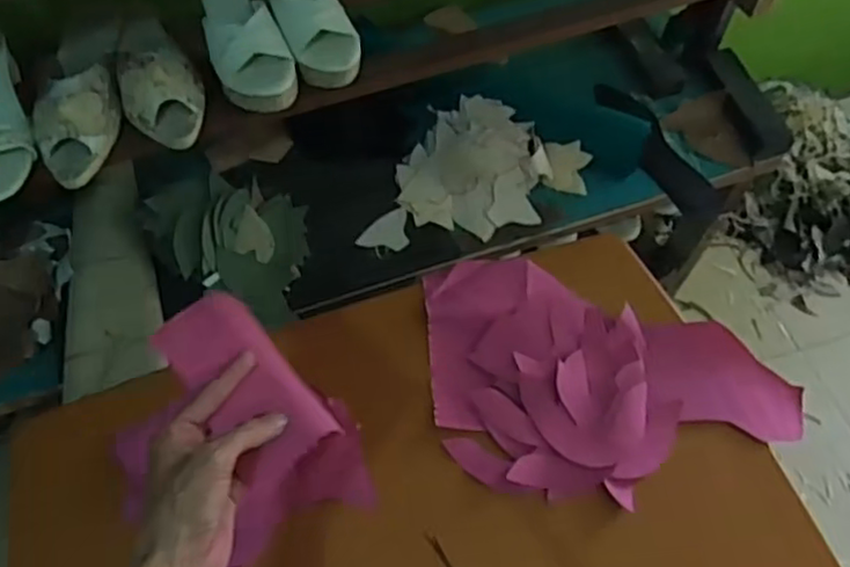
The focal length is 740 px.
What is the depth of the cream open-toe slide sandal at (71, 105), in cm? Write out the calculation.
Opposite edges: (75, 29), (79, 188)
True size ≈ 17.8 cm
Apparent size = √((79 - 75)² + (188 - 29)²) = 159 px
Distance = focal length · true size / apparent size = 740 · 17.8 / 159 = 82.8 cm
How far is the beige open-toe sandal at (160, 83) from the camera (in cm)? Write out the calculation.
Opposite edges: (149, 17), (173, 150)
True size ≈ 15.3 cm
Apparent size = √((173 - 149)² + (150 - 17)²) = 135 px
Distance = focal length · true size / apparent size = 740 · 15.3 / 135 = 83.9 cm
